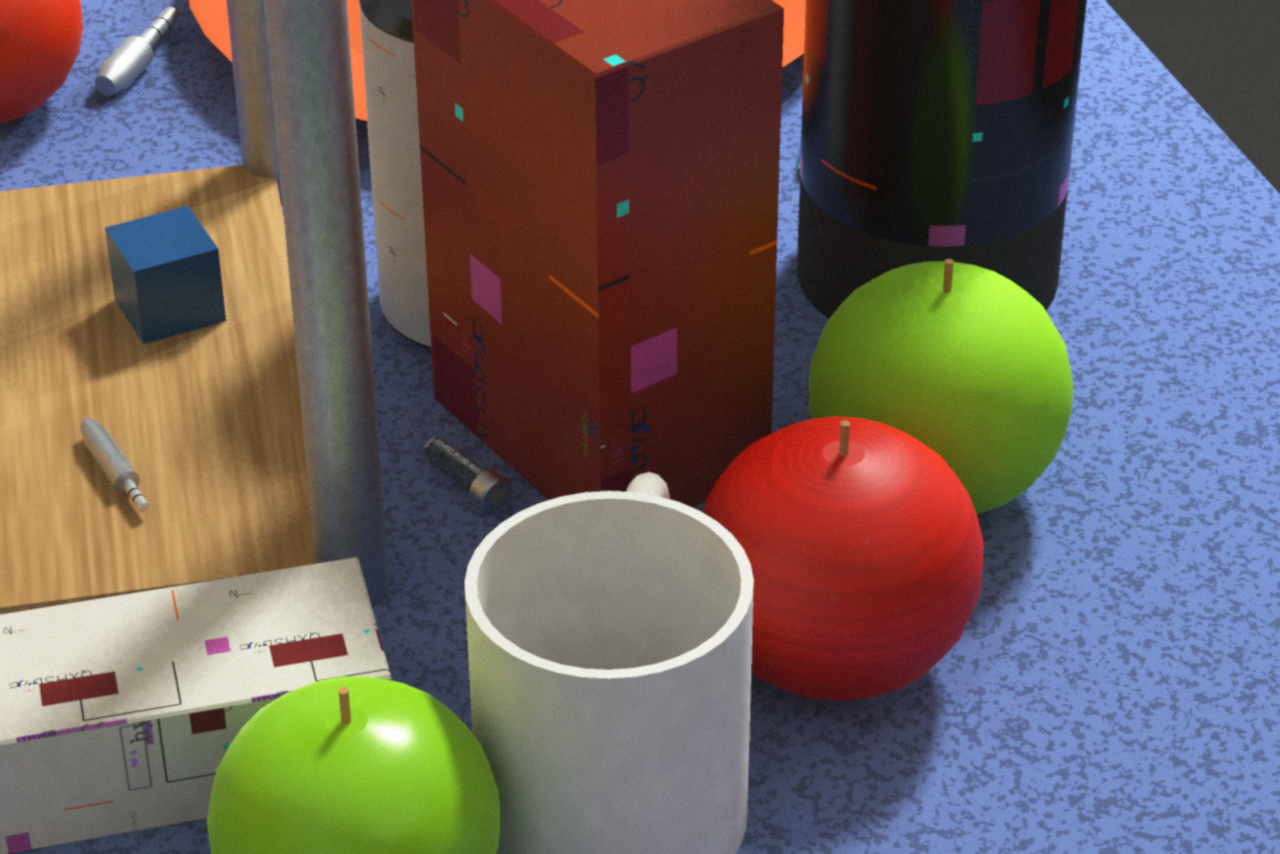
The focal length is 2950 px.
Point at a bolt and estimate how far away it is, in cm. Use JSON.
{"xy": [470, 476], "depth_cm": 89.4}
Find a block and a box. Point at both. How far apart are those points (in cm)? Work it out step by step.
Block: at (166, 274), depth ≈ 93.5 cm
Box: at (602, 232), depth ≈ 81.2 cm
Offset in the image plane ≈ 14.0 cm
Depth offset = 93.5 - 81.2 = 12.3 cm
Straight-line distance = √(offset in the image plane² + depth offset²) = √(14.0² + 12.3²) = 18.6 cm
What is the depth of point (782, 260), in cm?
100.2
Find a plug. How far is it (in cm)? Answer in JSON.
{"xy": [112, 461], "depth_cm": 88.5}
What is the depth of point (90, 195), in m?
1.016
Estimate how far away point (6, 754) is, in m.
0.759
